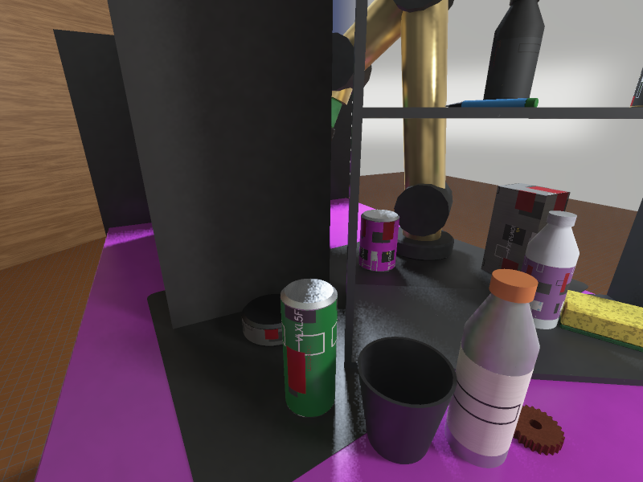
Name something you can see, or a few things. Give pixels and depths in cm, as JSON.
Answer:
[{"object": "box", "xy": [518, 222], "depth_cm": 55.3}, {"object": "pen", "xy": [497, 103], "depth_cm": 33.5}, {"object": "can", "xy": [378, 240], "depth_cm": 59.6}, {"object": "bottle", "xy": [493, 371], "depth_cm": 24.2}]

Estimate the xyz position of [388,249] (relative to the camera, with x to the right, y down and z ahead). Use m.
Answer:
(0.128, 0.016, 0.605)

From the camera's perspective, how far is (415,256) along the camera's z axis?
26.54 inches

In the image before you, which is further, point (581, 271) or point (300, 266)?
point (581, 271)

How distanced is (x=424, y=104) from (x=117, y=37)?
1.614ft

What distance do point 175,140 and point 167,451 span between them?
328 mm

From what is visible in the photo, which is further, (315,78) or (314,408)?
(315,78)

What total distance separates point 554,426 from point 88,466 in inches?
16.74

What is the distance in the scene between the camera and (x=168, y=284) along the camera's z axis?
43.2 centimetres

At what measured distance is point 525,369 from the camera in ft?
0.778

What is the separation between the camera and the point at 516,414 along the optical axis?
0.840ft

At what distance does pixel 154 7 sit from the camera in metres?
0.333

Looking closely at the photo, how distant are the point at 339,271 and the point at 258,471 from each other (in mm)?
390

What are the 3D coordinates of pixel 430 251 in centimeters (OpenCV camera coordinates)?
(22.8, 2.1, 66.4)

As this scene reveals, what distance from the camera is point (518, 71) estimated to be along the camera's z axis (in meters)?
0.369

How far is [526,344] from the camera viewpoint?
0.765 feet

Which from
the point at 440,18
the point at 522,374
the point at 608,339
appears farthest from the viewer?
the point at 440,18

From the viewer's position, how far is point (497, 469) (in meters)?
0.274
